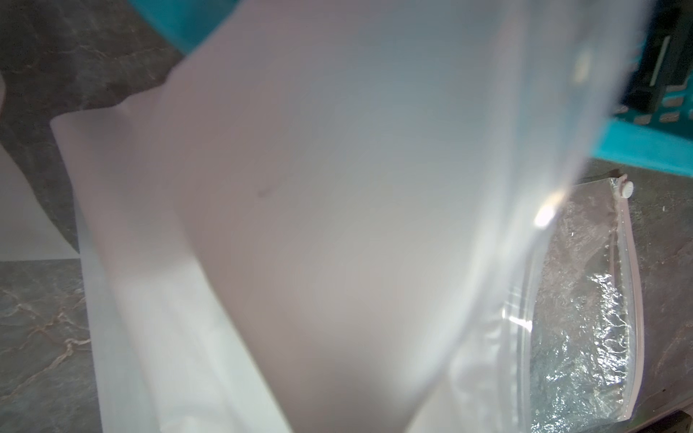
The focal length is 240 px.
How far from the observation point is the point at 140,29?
0.127 meters

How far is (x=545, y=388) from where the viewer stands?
260 mm

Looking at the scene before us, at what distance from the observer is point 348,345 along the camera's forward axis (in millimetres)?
170

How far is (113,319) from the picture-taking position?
0.464 ft

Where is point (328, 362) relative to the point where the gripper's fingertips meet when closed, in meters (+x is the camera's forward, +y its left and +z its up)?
(0.070, 0.011, -0.044)

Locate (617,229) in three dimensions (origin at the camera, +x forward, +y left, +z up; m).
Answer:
(0.258, -0.292, -0.015)

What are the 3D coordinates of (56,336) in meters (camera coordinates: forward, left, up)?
(0.135, 0.160, -0.063)

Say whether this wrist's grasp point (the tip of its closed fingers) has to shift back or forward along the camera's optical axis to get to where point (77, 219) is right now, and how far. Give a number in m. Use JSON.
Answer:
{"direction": "forward", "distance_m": 0.035}

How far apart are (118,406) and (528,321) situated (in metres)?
0.331

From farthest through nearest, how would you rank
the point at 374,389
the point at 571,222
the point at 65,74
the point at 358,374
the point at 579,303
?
the point at 579,303, the point at 571,222, the point at 374,389, the point at 65,74, the point at 358,374

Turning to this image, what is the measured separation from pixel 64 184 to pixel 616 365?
53.5 centimetres

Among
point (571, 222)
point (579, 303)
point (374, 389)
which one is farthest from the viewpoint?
point (579, 303)

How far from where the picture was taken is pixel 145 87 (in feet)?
0.430

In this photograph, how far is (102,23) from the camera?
0.123m

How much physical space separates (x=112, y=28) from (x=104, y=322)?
0.150 metres

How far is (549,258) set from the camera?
236mm

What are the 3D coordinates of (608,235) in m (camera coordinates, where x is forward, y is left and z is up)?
(0.255, -0.279, -0.020)

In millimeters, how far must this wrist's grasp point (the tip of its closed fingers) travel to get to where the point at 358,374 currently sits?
22

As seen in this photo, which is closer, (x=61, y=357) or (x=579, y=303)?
(x=61, y=357)

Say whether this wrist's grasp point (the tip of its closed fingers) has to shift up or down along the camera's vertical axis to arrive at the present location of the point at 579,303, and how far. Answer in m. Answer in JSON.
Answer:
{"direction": "down", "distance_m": 0.038}

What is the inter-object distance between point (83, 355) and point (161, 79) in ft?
0.504

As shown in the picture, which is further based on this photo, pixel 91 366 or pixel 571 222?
pixel 571 222

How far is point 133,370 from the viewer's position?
5.80 inches

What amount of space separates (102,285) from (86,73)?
0.106 meters

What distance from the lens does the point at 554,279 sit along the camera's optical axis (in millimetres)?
241
